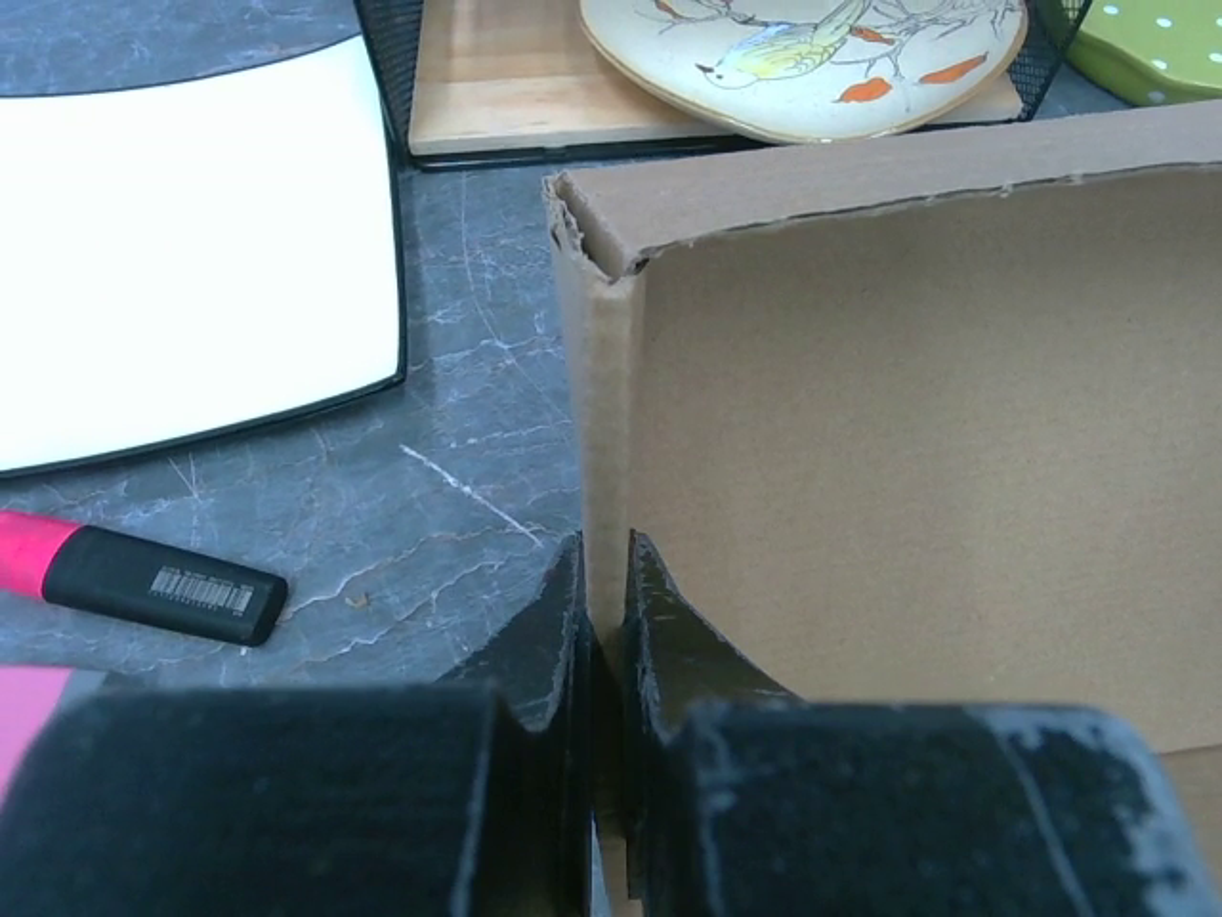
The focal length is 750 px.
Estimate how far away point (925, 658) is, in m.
0.19
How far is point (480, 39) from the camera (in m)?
0.38
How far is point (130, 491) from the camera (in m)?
0.27
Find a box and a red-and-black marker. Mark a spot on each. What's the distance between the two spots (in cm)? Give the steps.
Box: at (898, 381), depth ≈ 16.9 cm
Red-and-black marker: at (86, 568), depth ≈ 24.0 cm
Offset across the image ≈ 24.2 cm
Depth offset = 24.0 - 16.9 = 7.1 cm
Distance = √(offset across the image² + depth offset²) = √(24.2² + 7.1²) = 25.2 cm
